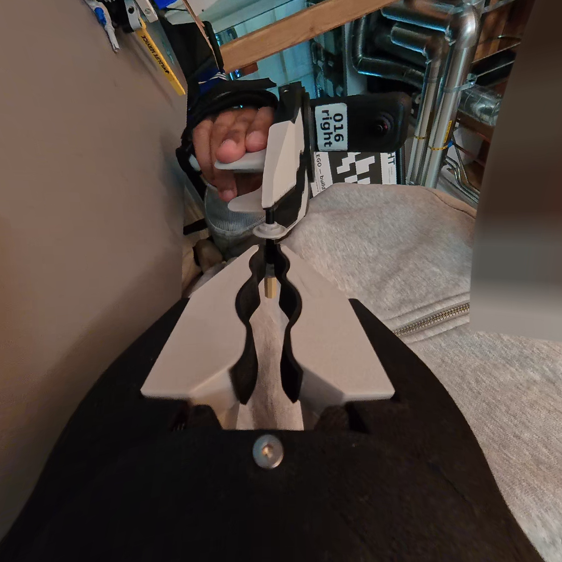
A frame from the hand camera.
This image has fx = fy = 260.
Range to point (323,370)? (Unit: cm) Its depth is about 7.1 centimeters.
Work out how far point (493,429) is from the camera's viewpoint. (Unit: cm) 16.7 centimeters.
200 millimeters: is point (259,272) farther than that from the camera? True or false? false
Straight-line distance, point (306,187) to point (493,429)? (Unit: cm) It comes to 20.9 centimeters.
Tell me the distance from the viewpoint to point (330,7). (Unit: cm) 214.6 centimeters or so.
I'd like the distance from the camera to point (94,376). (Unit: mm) Point (94,376) sits about 96 millimeters away.
